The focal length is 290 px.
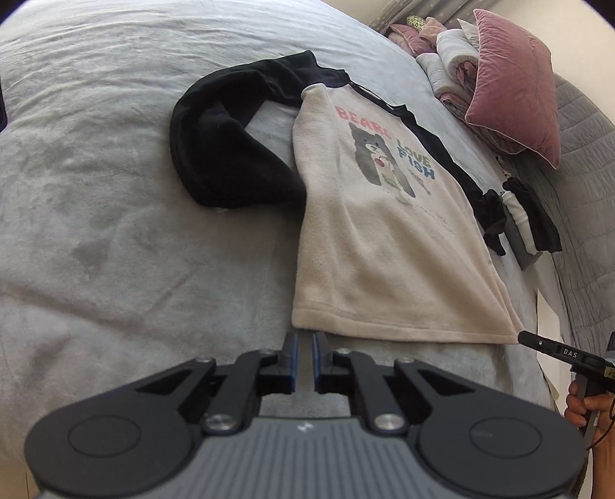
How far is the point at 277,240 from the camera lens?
215mm

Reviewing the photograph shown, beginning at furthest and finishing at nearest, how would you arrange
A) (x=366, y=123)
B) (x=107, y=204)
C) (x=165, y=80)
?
(x=366, y=123), (x=165, y=80), (x=107, y=204)

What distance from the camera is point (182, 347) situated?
5.88 inches

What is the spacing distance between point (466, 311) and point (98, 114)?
41.7cm

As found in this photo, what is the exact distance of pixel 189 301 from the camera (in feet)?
0.535

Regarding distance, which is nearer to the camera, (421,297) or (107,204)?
(107,204)

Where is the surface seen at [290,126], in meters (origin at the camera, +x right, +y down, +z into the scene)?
(-0.017, -0.160, 0.290)

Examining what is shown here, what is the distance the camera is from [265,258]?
20.3cm

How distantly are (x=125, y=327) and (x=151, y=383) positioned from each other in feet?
0.277

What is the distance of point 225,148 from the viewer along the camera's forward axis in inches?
7.53

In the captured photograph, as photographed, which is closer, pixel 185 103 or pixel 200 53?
pixel 185 103

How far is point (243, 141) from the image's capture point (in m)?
0.193

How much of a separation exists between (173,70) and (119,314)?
270 mm

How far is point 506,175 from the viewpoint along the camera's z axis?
0.886 m

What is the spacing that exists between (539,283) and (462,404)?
806 millimetres

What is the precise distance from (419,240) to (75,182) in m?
0.311

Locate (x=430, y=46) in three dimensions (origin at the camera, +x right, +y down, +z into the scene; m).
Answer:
(0.779, -1.403, 1.254)

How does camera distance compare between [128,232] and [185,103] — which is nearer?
[128,232]

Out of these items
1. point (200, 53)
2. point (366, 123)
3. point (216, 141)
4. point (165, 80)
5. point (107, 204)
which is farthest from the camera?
point (366, 123)

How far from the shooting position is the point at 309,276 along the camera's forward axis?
189mm

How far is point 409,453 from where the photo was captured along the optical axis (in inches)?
1.90

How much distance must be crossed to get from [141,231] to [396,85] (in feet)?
2.472

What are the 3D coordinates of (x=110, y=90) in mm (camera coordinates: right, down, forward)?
(-185, -171, 184)
